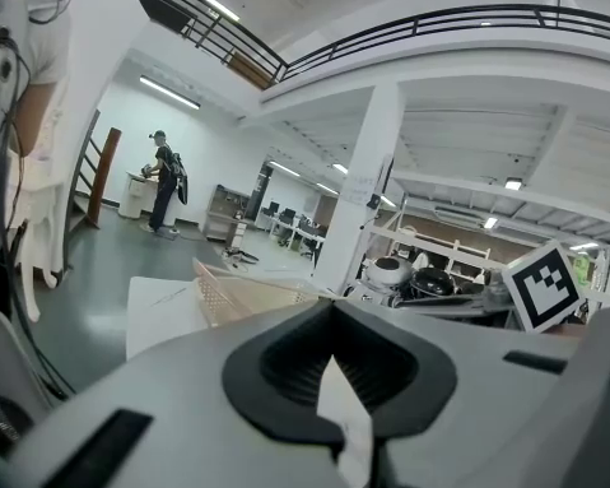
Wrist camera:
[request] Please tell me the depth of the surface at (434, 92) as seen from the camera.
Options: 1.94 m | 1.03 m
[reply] 1.03 m
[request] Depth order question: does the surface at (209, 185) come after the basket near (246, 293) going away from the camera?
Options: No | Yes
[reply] Yes
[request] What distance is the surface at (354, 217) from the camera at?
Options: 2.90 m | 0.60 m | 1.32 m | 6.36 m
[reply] 1.32 m
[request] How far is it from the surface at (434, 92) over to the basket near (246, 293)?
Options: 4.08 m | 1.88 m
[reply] 1.88 m
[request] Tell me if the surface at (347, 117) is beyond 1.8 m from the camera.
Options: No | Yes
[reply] Yes
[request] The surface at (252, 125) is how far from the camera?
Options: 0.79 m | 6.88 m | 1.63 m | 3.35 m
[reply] 3.35 m
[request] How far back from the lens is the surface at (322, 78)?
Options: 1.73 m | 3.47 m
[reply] 1.73 m
